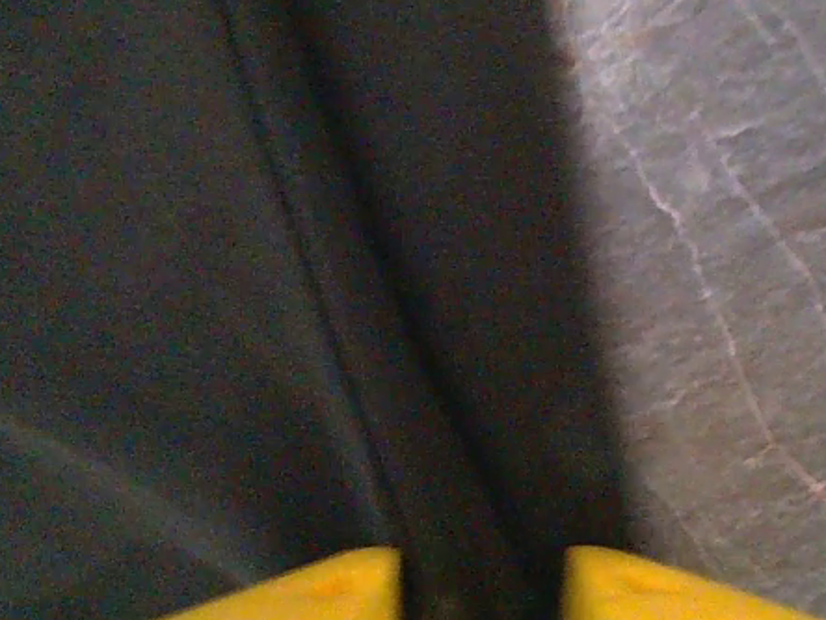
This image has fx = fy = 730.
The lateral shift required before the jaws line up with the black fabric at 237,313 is 32 millimeters left.
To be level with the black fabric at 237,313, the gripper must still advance 15 millimeters.
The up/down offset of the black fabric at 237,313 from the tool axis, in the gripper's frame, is 31 millimeters up.
